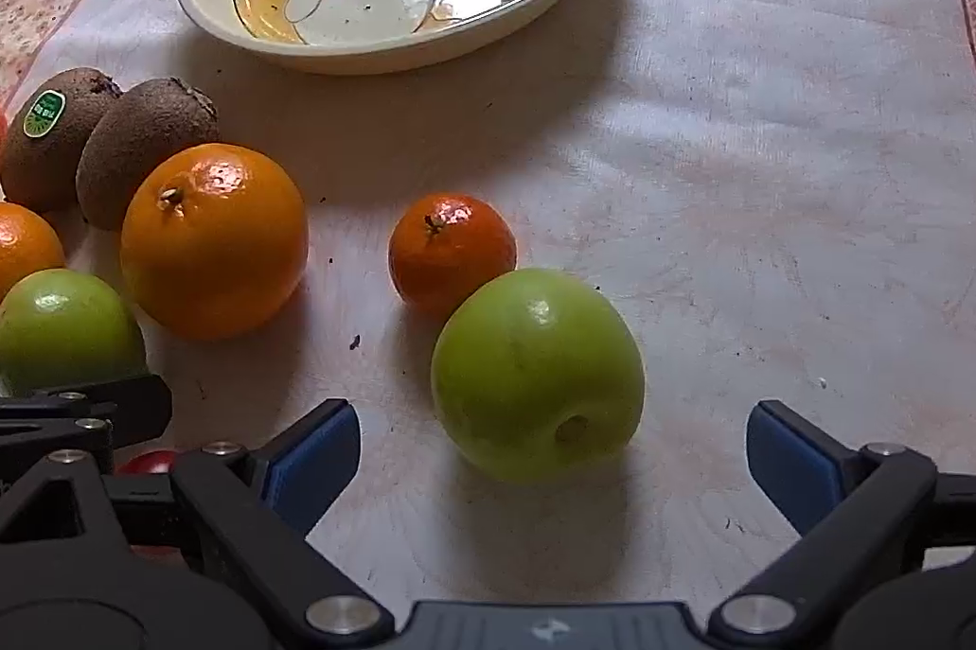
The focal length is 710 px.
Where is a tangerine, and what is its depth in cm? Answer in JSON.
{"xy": [451, 254], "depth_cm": 19.4}
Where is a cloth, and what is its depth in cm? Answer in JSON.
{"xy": [823, 135], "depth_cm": 24.3}
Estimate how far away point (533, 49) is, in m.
0.267
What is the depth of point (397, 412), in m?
0.202
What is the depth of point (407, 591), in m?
0.177
